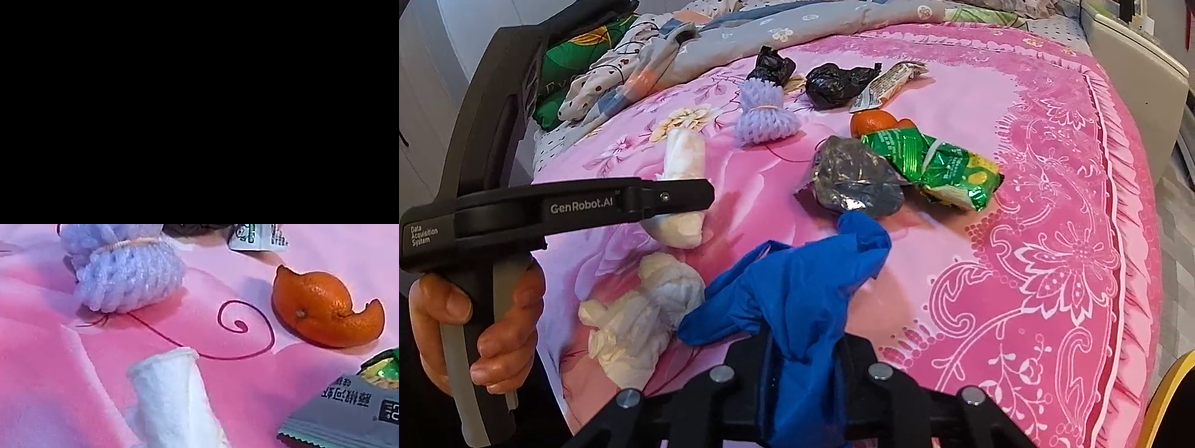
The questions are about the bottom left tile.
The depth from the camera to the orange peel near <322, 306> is 24.0 cm.
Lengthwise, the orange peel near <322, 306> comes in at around 7.1 cm.
